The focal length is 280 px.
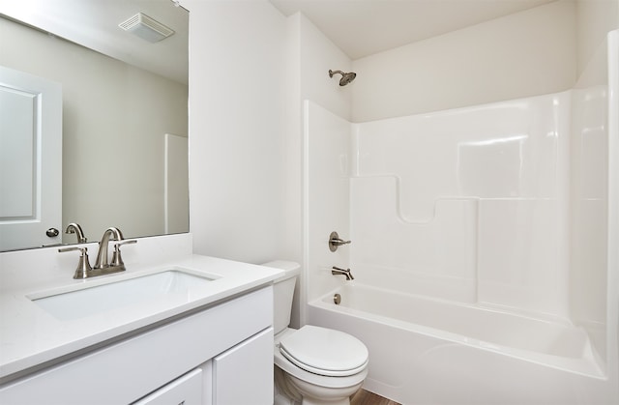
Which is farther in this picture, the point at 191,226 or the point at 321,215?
the point at 321,215

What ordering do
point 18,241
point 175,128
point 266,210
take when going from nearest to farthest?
point 18,241 < point 175,128 < point 266,210

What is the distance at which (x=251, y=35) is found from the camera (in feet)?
5.61

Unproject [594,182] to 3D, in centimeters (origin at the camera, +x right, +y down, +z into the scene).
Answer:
(134, -10, 132)

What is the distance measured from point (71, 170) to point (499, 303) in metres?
2.39

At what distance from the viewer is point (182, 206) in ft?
4.36

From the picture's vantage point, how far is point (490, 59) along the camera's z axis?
6.63ft

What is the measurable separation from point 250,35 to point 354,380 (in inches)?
75.9

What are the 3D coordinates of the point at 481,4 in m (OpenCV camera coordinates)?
(1.13, -1.30, 1.83)

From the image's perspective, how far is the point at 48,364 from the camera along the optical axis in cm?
52

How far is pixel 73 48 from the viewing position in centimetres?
102

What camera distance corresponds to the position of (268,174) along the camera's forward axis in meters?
1.85

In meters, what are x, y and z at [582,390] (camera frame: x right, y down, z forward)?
(1.12, 0.77, 1.14)

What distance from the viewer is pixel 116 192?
113cm

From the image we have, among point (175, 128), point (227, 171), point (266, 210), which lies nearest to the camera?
point (175, 128)

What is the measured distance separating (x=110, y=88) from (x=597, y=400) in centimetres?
230

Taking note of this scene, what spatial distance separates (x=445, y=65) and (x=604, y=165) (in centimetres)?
135

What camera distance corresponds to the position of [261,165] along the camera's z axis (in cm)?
179

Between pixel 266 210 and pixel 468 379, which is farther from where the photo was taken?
pixel 266 210

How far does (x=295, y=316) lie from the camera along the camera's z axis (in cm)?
186

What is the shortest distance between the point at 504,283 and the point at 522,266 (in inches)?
6.2

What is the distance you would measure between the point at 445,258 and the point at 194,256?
1.68 m

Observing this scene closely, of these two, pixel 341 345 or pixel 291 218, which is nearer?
pixel 341 345
